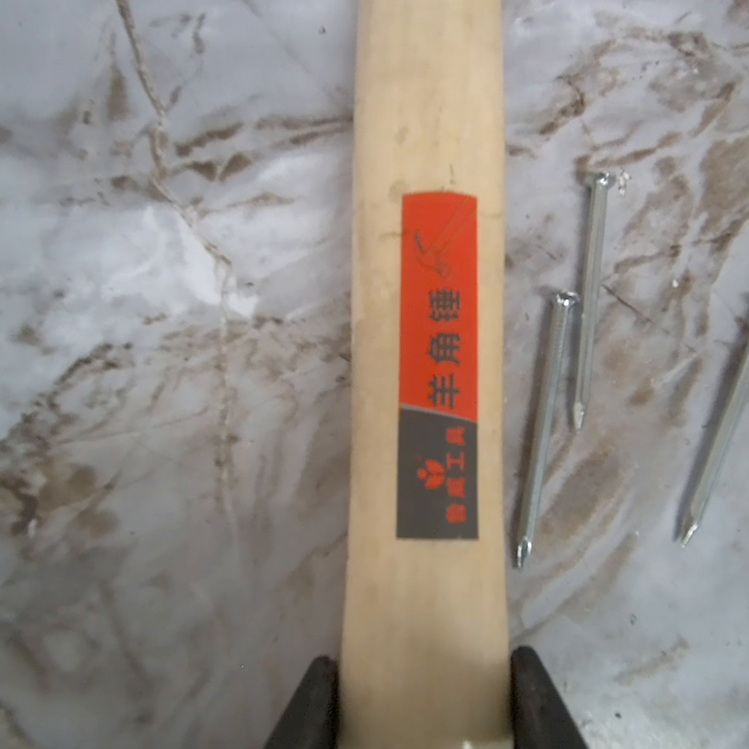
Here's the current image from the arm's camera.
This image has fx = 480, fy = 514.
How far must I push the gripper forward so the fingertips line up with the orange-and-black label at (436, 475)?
0.9 cm
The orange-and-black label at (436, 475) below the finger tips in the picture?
no
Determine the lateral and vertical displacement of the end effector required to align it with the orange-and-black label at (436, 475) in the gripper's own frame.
right 0.5 cm; up 4.0 cm
